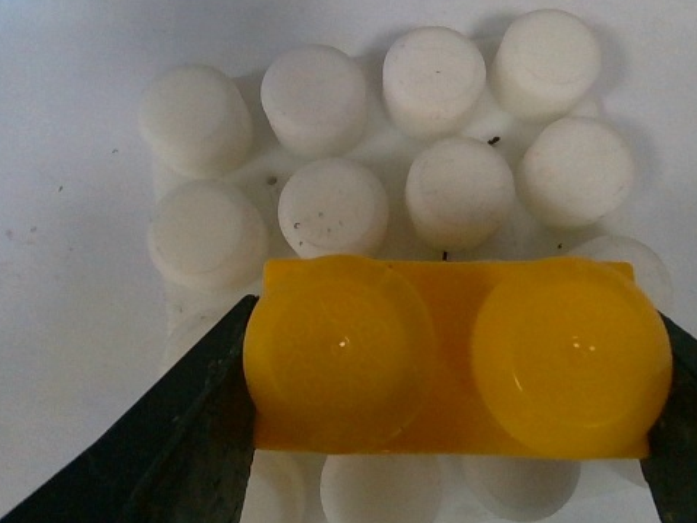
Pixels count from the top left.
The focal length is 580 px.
Please, the length of the yellow block (metres)? Roughly is fine.
Answer:
0.06 metres.
To pick up the yellow block, how wide is it across (metres)? Roughly is fine.
Answer:
0.03 metres.
